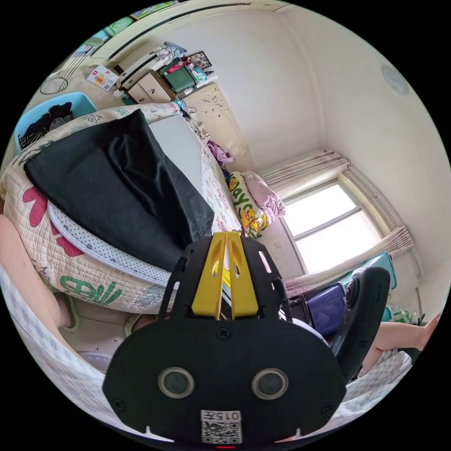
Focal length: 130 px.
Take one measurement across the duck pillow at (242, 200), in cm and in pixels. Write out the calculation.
True size ~ 94.1 cm
Edge pixels: (229, 177), (261, 233)
Size in the image = sqrt((261 - 229)**2 + (233 - 177)**2) = 64 px
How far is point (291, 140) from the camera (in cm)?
206.7
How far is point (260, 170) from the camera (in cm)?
255.8
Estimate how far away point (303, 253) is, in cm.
172.2
